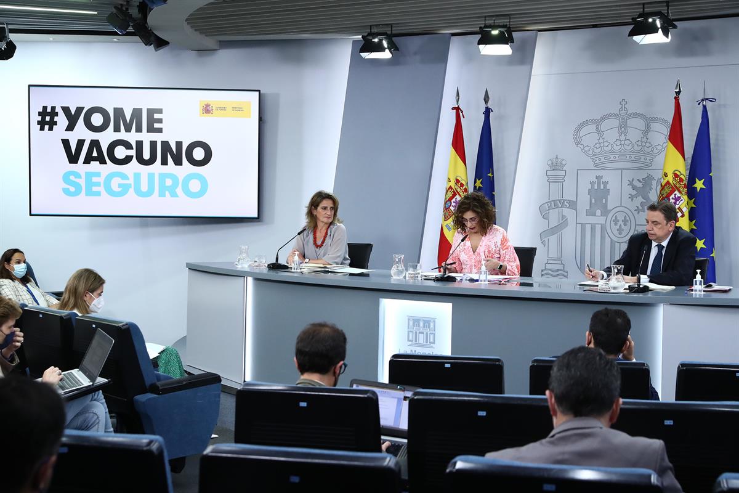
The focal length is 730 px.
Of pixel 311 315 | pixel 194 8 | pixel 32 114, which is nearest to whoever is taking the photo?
pixel 311 315

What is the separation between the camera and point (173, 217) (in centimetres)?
762

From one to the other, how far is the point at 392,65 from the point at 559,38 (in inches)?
64.9

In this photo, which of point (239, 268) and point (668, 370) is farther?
point (239, 268)

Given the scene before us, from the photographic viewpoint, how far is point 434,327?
447 centimetres

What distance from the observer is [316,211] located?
554 centimetres

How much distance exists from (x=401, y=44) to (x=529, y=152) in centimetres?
170

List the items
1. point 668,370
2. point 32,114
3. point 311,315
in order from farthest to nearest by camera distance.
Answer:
1. point 32,114
2. point 311,315
3. point 668,370

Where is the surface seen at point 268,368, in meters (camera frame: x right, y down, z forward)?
(-0.70, 0.85, 5.08)

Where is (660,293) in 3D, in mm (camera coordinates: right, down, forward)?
(1601, 259, 4000)

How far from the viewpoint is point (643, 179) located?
21.7ft

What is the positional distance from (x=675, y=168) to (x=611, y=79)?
109cm

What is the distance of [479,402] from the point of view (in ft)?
6.48

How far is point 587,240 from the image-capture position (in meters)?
6.86

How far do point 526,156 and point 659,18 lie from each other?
1.80 m

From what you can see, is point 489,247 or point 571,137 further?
point 571,137

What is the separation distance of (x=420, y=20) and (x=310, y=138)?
5.75 feet

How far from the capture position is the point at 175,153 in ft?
24.5

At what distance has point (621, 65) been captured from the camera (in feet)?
22.0

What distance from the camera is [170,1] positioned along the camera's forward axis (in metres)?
5.88

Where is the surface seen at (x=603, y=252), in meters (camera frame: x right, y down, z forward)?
(2.19, 0.06, 6.81)

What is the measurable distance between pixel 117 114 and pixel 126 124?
130mm

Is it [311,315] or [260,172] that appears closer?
[311,315]
